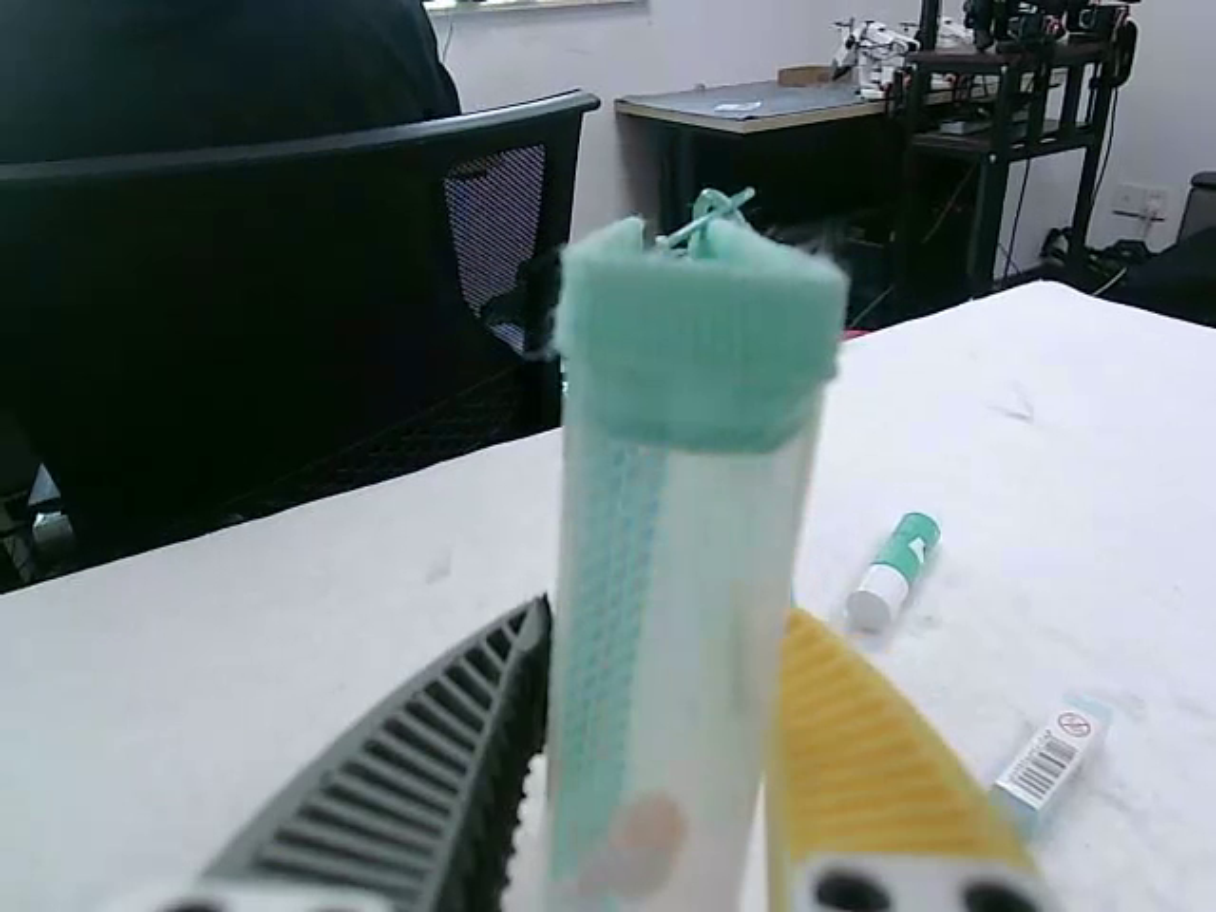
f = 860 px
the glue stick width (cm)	2
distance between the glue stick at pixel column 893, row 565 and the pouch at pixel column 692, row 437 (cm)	33
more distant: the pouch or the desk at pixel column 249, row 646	desk
